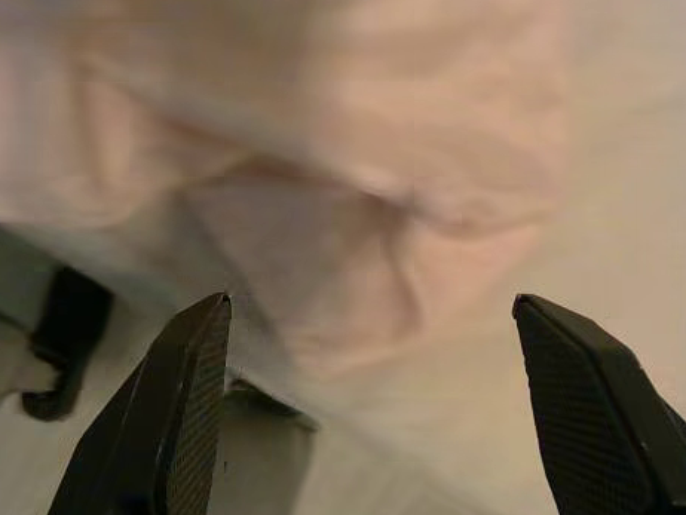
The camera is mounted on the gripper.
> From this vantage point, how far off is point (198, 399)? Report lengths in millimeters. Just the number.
85
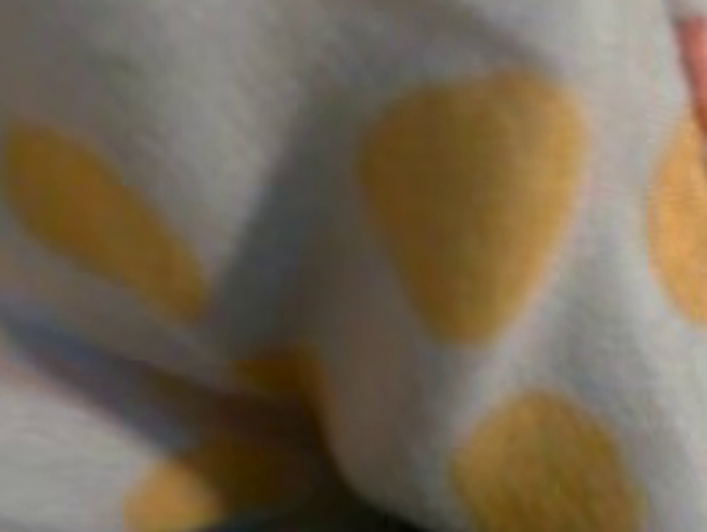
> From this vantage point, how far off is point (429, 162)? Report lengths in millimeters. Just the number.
64
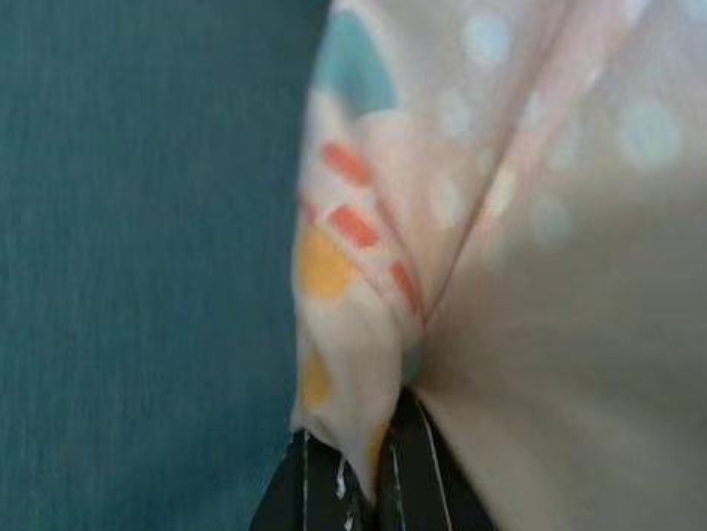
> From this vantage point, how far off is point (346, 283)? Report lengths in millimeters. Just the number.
95
